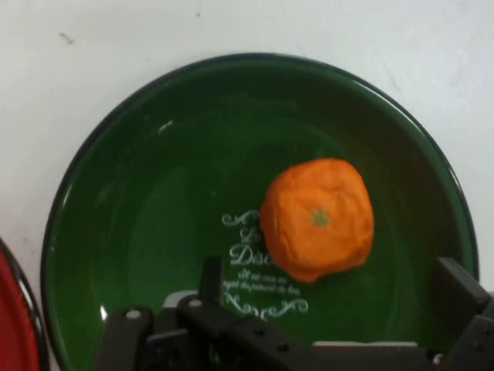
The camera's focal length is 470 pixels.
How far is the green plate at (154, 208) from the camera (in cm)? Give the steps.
Physical span: about 22.0 cm
Opposite edges: (48, 220), (461, 193)
Span in the image = sqrt((461 - 48)^2 + (220 - 193)^2) = 414 px
Depth = focal length * physical span / span in the image = 470 * 22.0 / 414 = 25.0 cm
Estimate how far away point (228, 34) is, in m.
0.290
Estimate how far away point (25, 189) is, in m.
0.280
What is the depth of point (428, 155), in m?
0.257
